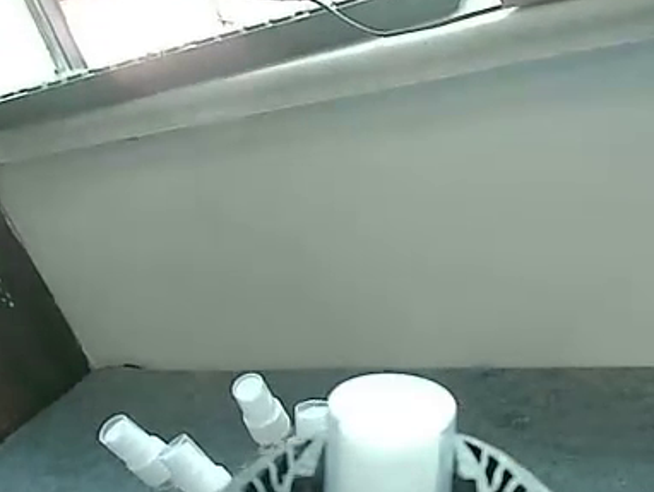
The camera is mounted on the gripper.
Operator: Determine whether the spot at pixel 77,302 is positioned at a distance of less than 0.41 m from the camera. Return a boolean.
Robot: false
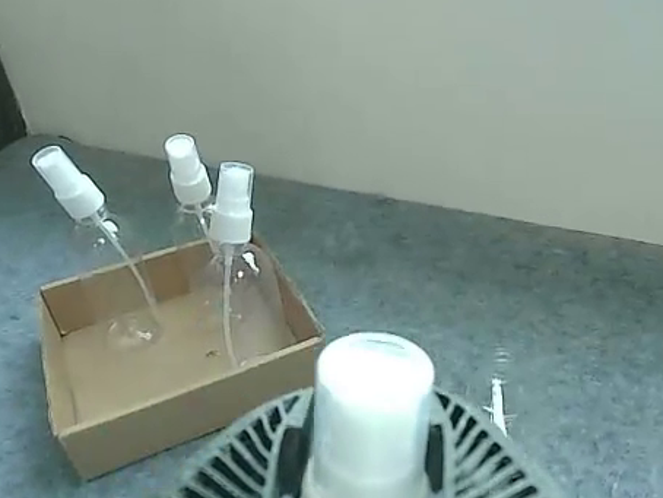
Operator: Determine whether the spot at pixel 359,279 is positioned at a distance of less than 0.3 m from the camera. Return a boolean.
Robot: false
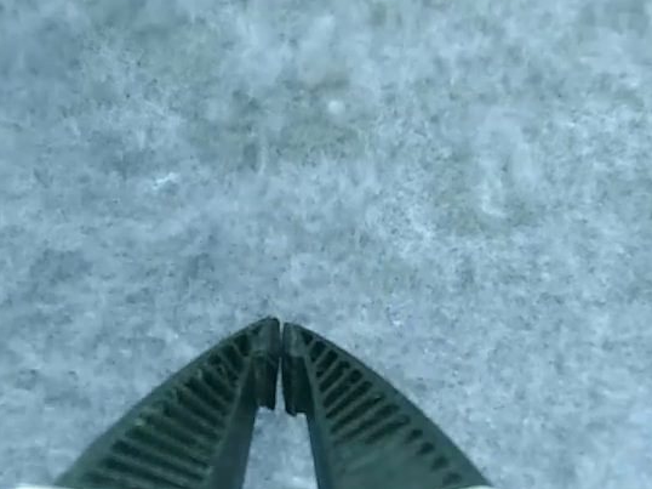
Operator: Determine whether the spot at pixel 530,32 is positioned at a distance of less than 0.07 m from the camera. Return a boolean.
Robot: false
